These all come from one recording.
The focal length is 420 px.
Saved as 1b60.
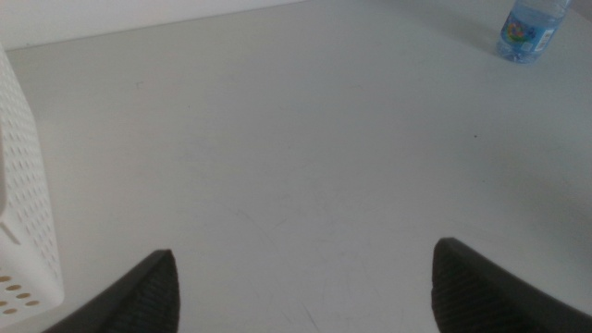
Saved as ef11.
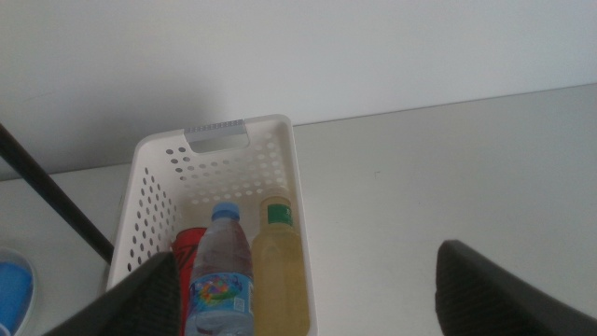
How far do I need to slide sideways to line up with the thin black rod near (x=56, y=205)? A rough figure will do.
left 26 centimeters
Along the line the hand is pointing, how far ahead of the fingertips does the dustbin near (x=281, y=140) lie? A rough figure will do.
38 centimeters
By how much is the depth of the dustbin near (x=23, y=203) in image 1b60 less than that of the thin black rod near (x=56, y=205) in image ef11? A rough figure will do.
14 centimeters
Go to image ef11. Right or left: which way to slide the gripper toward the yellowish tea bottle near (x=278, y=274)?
left
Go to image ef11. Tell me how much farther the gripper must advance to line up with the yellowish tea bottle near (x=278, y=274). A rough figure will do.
26 centimeters
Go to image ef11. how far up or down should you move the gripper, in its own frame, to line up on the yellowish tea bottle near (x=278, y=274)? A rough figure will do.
down 19 centimeters
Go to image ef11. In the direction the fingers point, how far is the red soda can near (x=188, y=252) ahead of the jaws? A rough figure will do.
31 centimeters
